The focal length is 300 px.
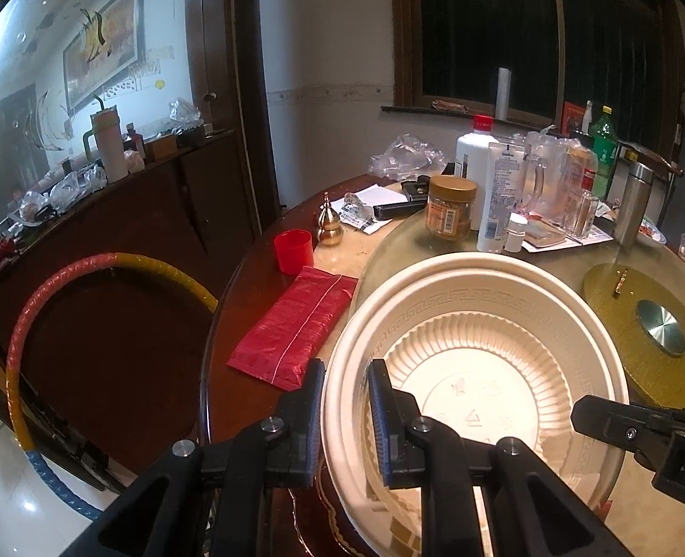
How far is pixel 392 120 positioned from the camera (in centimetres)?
143.7

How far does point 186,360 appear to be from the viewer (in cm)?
96.6

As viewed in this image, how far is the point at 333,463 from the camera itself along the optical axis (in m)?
0.08

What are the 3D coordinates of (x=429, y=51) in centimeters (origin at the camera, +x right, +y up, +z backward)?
(47.0, 125.7, -122.3)

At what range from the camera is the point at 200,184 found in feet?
3.56

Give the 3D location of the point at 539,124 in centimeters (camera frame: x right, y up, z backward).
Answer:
(108.3, 86.7, -120.3)

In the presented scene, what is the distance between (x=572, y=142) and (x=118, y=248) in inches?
47.11

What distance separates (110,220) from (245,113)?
0.96 meters

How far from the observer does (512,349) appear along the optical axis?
0.475ft

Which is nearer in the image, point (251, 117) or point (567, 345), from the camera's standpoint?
point (567, 345)

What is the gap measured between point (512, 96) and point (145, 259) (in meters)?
1.83

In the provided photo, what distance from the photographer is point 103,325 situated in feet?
2.12

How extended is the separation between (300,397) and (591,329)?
0.14m

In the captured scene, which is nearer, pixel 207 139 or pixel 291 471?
pixel 291 471

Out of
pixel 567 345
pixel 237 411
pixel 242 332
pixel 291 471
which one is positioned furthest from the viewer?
pixel 242 332

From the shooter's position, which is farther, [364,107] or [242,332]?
[364,107]

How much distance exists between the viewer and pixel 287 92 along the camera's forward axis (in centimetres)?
148.6

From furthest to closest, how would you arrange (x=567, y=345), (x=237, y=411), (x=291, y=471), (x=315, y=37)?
(x=315, y=37) > (x=237, y=411) > (x=567, y=345) > (x=291, y=471)

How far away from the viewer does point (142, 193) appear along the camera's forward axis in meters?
0.81

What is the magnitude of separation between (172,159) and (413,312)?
3.673 feet

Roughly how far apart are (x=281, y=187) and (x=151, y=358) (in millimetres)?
1406

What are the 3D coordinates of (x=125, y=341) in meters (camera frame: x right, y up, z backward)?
(-0.668, -0.186, -0.713)

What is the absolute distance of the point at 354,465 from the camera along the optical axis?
0.259 ft
